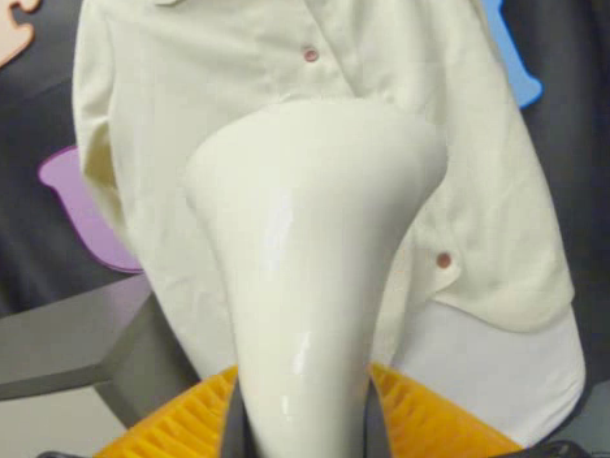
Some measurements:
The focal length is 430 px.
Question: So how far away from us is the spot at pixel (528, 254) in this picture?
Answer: roughly 14 in

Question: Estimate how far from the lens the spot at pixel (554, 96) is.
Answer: roughly 30 in

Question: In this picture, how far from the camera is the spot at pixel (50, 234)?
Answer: roughly 26 in

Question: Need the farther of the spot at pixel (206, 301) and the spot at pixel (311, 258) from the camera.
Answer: the spot at pixel (206, 301)

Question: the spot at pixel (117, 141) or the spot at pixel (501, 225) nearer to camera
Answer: the spot at pixel (117, 141)

